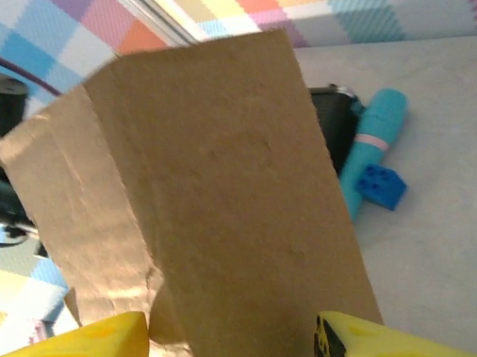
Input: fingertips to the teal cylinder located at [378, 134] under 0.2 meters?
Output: no
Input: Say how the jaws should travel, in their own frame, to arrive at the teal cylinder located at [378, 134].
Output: right 0.167 meters, down 0.051 meters, forward 0.327 meters
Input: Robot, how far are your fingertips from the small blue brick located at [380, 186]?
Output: roughly 0.327 meters
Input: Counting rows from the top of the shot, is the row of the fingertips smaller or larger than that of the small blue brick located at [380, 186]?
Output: larger
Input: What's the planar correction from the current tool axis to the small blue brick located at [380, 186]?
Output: right 0.156 meters, down 0.089 meters
